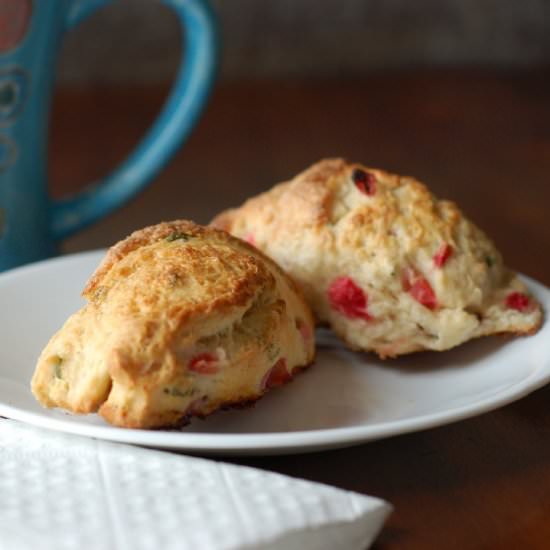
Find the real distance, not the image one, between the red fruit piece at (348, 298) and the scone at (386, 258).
0.016m
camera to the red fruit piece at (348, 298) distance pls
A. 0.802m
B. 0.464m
B. 0.464m
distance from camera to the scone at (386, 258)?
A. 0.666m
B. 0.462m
B. 0.462m
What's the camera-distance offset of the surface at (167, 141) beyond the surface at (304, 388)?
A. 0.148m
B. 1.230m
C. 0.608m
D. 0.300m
A. 0.148m
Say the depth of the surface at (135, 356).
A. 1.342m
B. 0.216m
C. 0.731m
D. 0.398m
D. 0.398m
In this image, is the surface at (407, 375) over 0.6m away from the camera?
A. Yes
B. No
B. No
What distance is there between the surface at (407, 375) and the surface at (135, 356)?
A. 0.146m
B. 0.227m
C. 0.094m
C. 0.094m
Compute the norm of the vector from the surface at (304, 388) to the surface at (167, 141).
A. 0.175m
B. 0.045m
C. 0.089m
A. 0.175m
